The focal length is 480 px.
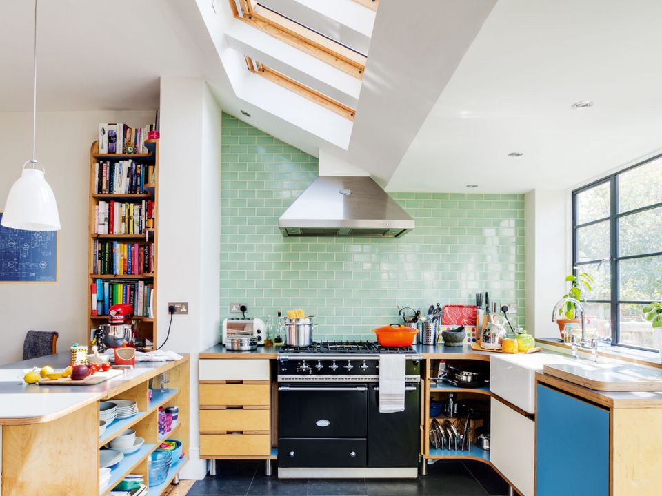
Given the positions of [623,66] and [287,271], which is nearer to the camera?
[623,66]

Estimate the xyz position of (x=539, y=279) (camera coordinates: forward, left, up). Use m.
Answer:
(4.40, -1.92, -0.29)

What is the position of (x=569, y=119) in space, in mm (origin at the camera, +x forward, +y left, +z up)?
(2619, -1308, 704)

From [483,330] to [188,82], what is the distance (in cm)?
326

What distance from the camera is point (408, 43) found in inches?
84.8

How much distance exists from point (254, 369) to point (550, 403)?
6.82 ft

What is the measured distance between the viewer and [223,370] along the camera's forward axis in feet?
12.0

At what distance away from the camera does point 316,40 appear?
10.1ft

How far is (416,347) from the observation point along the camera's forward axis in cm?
406

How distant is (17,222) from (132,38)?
149 centimetres

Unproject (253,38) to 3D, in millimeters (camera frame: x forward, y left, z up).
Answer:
(3205, 525, 1414)

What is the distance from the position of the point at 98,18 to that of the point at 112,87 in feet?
3.31

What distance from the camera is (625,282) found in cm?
355

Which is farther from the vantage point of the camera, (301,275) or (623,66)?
(301,275)

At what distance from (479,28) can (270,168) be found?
9.65 feet

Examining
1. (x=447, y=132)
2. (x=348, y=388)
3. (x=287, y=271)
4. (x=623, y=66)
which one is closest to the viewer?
(x=623, y=66)

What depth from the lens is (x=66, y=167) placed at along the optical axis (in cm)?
416

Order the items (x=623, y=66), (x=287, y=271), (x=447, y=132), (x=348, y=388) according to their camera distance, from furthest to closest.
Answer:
(x=287, y=271) → (x=348, y=388) → (x=447, y=132) → (x=623, y=66)

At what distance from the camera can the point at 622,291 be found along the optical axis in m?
3.57

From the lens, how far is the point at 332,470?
3.68 m

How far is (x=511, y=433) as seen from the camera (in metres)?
3.32

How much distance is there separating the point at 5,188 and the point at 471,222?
14.0 ft

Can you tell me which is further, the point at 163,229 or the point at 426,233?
the point at 426,233
